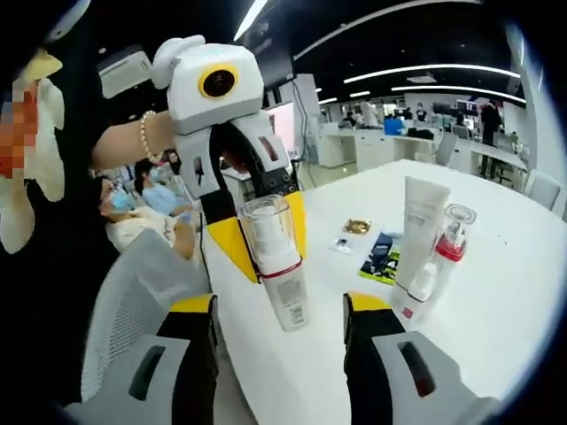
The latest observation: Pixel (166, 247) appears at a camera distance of 321 mm.
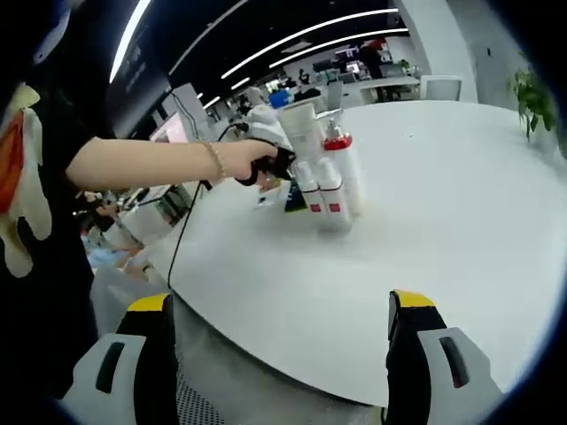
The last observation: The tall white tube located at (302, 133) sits 251 mm from the camera.
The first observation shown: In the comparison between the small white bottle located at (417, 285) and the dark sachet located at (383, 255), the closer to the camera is the small white bottle.
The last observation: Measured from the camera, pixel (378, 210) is 278 mm away.
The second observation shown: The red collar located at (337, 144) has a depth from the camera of 230 mm.
